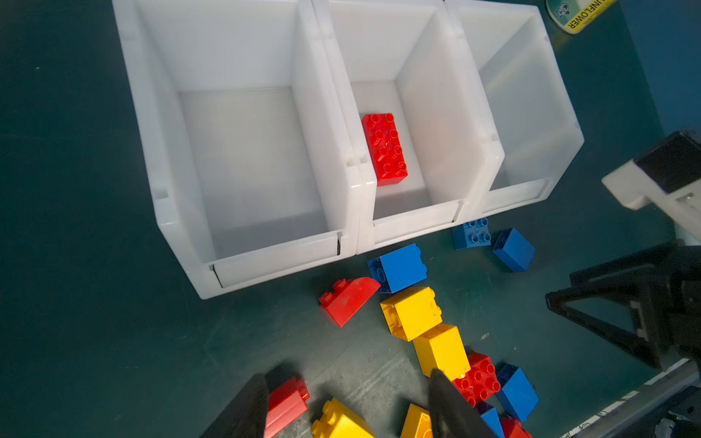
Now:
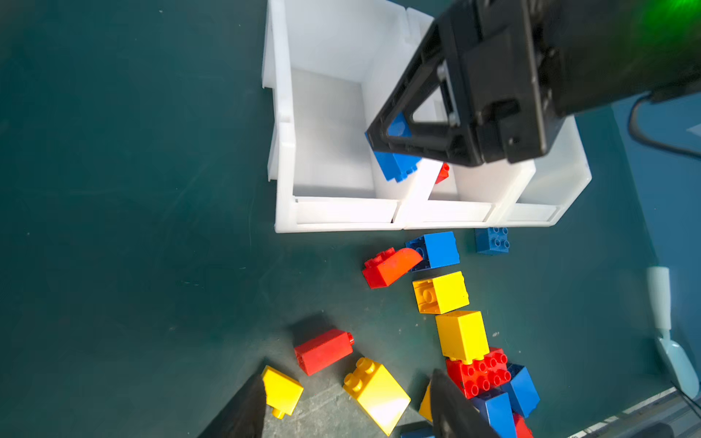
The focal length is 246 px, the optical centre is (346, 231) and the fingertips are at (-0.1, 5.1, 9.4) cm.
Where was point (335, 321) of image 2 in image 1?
[297, 365]
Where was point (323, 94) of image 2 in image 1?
[242, 115]
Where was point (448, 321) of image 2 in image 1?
[421, 343]
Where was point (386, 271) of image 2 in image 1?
[337, 310]
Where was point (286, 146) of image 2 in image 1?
[169, 224]
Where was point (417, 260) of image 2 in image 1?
[374, 288]
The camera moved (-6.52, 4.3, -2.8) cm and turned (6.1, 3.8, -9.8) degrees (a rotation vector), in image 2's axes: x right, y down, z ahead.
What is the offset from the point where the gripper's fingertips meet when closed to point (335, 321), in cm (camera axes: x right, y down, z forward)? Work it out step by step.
In image 1: (297, 365)
Lens distortion: small
Corrected for the turn = (297, 365) rotated by (-6.1, -3.8, 9.8) degrees = (249, 391)
Parallax in x = 249 − 335 = -86 px
Pixels from centre = 249 − 346 = -97 px
Depth = (focal length × move right − pixels from centre × move ahead) / parallax = (246 × (-6.52) − (-97) × (-2.8)) / (-86) = (-1603.92 − 271.6) / (-86) = -1875.52 / (-86) = 21.8 cm
Right of the camera ≈ -1.0 cm
Down from the camera ≈ 7.4 cm
From the fingertips = (right, down, depth) − fingertips = (-1.0, 7.4, 21.8) − (-0.1, 5.1, 9.4) = (-0.9, 2.3, 12.4) cm
Between the fingers? no
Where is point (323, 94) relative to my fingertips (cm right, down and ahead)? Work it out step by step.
In image 1: (242, 115)
Lens distortion: small
Corrected for the turn = (242, 115) rotated by (-6.1, -3.8, 9.8) degrees = (247, 126)
Parallax in x = 247 − 323 = -76 px
Pixels from centre = 247 − 346 = -99 px
Depth = (focal length × move right − pixels from centre × move ahead) / parallax = (246 × (-6.52) − (-99) × (-2.8)) / (-76) = (-1603.92 − 277.2) / (-76) = -1881.12 / (-76) = 24.8 cm
Right of the camera ≈ -2.4 cm
Down from the camera ≈ -13.0 cm
From the fingertips = (right, down, depth) − fingertips = (-2.4, -13.0, 24.8) − (-0.1, 5.1, 9.4) = (-2.3, -18.1, 15.4) cm
Between the fingers? no
